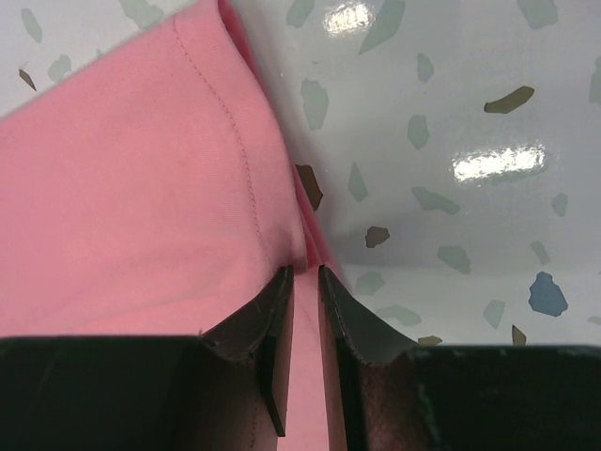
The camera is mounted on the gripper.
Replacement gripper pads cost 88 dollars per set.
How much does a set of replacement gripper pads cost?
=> A set of replacement gripper pads costs 88 dollars.
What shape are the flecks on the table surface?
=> They are irregular, angular chips of varying shapes.
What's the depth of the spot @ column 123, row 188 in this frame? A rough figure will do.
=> 16 cm.
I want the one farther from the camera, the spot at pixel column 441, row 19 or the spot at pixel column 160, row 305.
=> I'd go with the spot at pixel column 160, row 305.
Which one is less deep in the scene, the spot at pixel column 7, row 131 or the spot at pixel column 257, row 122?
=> The spot at pixel column 257, row 122 is closer.
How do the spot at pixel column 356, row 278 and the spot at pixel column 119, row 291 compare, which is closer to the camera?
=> The spot at pixel column 356, row 278 is in front.
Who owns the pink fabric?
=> Can't tell from the photo.
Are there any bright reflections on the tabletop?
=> Yes, bright glare from overhead lighting.
